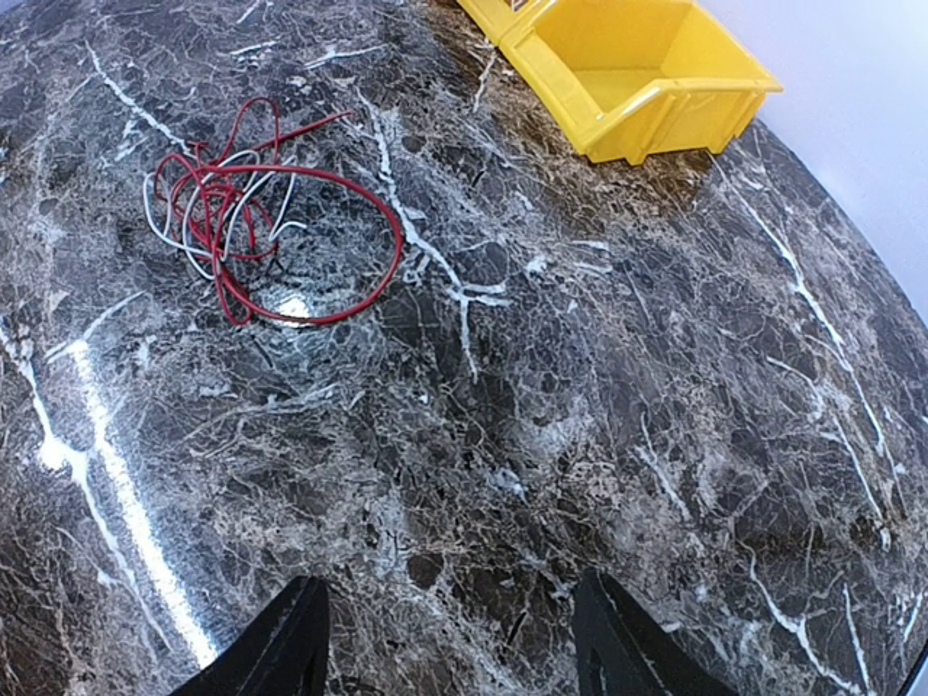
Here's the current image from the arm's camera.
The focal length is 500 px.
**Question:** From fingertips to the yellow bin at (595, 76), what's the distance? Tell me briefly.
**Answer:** About 395mm from the yellow bin at (595, 76).

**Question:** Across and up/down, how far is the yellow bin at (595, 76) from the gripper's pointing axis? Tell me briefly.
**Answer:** You'd move 116mm to the right and 136mm up.

